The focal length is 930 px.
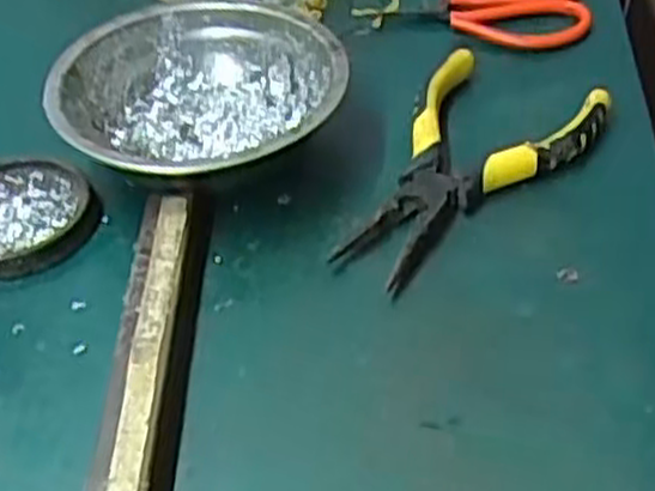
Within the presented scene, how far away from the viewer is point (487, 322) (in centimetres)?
36.0

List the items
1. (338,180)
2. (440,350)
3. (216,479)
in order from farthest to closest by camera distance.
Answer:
(338,180) > (440,350) > (216,479)

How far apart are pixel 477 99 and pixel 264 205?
122 millimetres

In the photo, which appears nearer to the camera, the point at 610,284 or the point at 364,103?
the point at 610,284

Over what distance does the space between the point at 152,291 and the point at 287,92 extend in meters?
0.136

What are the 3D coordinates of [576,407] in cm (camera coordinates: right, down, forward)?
(9.0, 5.9, 32.8)

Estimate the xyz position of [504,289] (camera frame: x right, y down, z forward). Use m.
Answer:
(0.071, 0.018, 0.370)

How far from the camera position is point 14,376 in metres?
0.355

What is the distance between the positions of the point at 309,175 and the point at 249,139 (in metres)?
0.031

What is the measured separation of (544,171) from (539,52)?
0.094m

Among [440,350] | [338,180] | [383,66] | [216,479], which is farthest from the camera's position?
[383,66]

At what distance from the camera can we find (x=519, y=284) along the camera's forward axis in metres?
0.371

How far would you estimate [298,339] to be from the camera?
36.1cm

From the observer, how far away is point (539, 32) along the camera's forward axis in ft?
1.546

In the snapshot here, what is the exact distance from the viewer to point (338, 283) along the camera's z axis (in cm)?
37.8

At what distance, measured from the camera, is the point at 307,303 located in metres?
0.372

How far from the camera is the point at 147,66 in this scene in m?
0.456

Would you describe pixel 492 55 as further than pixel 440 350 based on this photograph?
Yes

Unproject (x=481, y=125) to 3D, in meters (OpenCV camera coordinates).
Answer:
(0.074, -0.058, 0.443)

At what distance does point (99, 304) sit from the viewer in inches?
14.90

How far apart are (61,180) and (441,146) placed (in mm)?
168

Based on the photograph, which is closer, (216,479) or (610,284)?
(216,479)

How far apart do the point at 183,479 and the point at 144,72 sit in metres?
0.216
